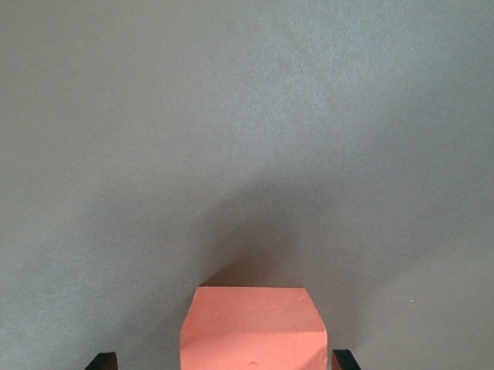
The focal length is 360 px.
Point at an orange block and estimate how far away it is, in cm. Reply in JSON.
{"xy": [254, 343], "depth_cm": 15.4}
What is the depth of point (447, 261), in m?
0.209
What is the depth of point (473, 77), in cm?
19.3
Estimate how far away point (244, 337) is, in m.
0.153
